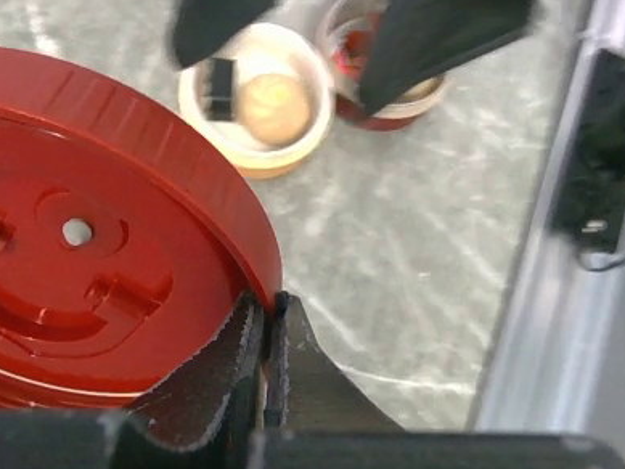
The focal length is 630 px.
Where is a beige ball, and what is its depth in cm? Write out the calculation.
Location: (275, 111)
Edge pixels: (236, 110), (310, 110)
Apparent size = 310 - 236 = 74 px
True size ≈ 5.8 cm
Depth = focal length * true size / apparent size = 630 * 5.8 / 74 = 49.4 cm
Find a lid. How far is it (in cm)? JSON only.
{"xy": [18, 235], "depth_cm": 14.8}
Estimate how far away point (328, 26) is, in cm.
51.0
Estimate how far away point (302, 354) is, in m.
0.10
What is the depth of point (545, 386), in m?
0.52
